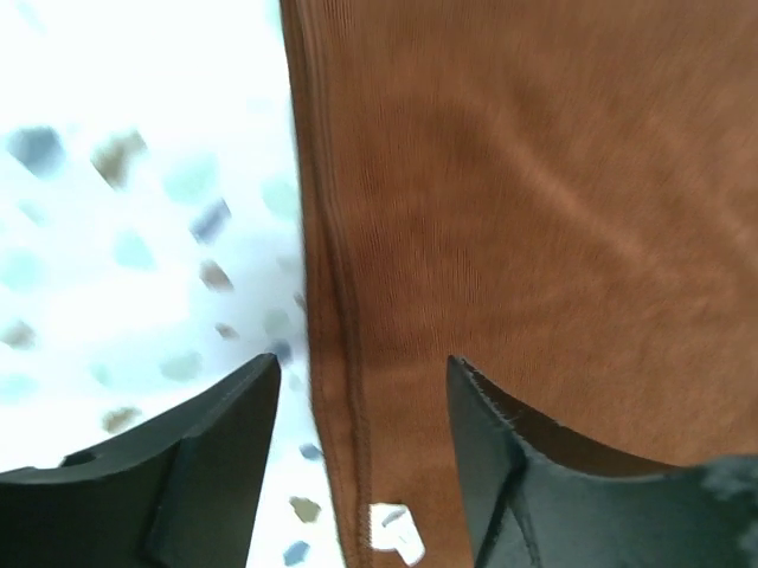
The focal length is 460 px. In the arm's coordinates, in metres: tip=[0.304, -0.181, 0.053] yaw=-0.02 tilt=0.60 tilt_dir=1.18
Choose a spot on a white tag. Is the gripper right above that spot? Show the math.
White tag: at (393, 527)
Going straight down, the gripper lands at: (342, 323)
Error right in the image ~ 0.025 m
Error up in the image ~ -0.112 m
Image right, in the arm's axes = (cos(yaw), sin(yaw)) = (cos(-0.02), sin(-0.02)) = (1.000, -0.020)
Image up, in the arm's axes = (-sin(yaw), cos(yaw)) = (0.020, 1.000)
Move = error right * image right + error up * image up = 0.025 * (1.000, -0.020) + (-0.112) * (0.020, 1.000) = (0.023, -0.113) m
Target = tip + move = (0.304, -0.181) + (0.023, -0.113) = (0.327, -0.294) m
Distance to move = sqrt(0.023**2 + (-0.113)**2) = 0.115 m
Lined up (within 0.02 m)? 0.115 >= 0.02, so no
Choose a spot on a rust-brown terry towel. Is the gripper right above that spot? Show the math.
Rust-brown terry towel: at (530, 172)
Going straight down, the gripper lands at: (342, 323)
Error right in the image ~ 0.075 m
Error up in the image ~ 0.059 m
Image right, in the arm's axes = (cos(yaw), sin(yaw)) = (cos(-0.02), sin(-0.02)) = (1.000, -0.020)
Image up, in the arm's axes = (-sin(yaw), cos(yaw)) = (0.020, 1.000)
Move = error right * image right + error up * image up = 0.075 * (1.000, -0.020) + 0.059 * (0.020, 1.000) = (0.076, 0.057) m
Target = tip + move = (0.304, -0.181) + (0.076, 0.057) = (0.380, -0.124) m
Distance to move = sqrt(0.076**2 + 0.057**2) = 0.095 m
Lined up (within 0.02 m)? 0.095 >= 0.02, so no
